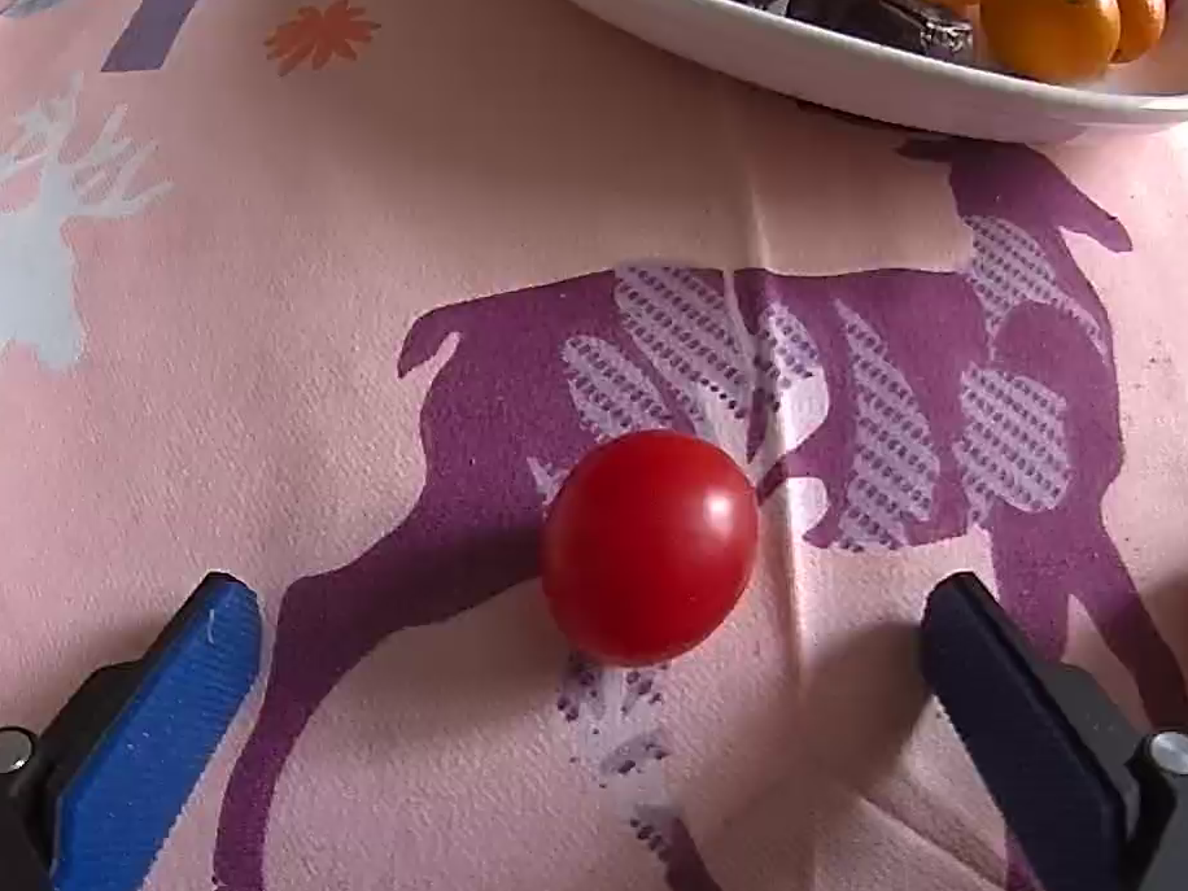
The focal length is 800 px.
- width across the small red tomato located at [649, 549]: 3cm
